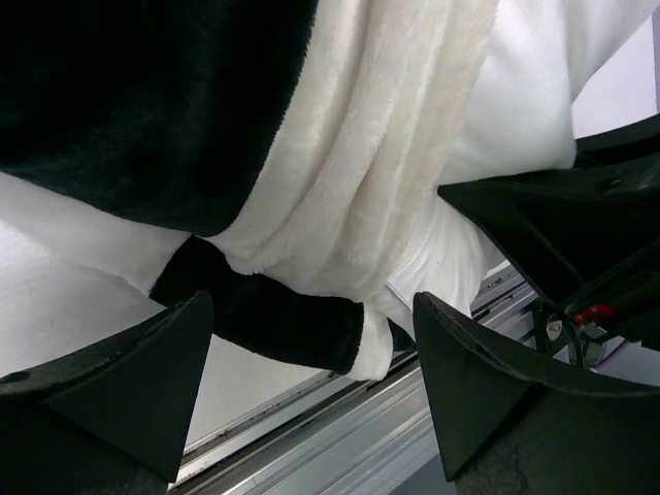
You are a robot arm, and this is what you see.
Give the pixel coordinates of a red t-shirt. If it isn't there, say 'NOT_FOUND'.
NOT_FOUND

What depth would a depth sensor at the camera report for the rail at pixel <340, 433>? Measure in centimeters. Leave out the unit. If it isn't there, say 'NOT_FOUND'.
31.0

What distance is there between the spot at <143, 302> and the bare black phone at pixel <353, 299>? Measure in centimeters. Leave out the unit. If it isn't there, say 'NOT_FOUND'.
NOT_FOUND

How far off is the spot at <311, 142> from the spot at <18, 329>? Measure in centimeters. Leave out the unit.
17.5

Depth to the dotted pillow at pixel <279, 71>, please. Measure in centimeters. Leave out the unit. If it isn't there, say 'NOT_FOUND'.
NOT_FOUND

